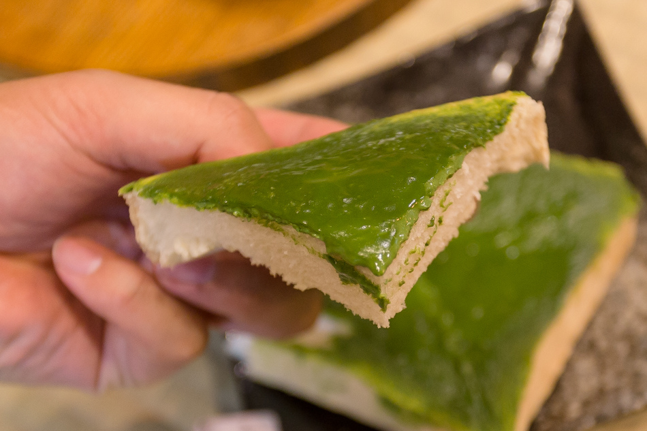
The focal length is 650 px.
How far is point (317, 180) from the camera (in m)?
0.137
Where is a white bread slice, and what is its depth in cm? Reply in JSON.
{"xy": [308, 252], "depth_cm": 14.2}
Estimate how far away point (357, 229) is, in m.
0.128
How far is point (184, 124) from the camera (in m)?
0.179
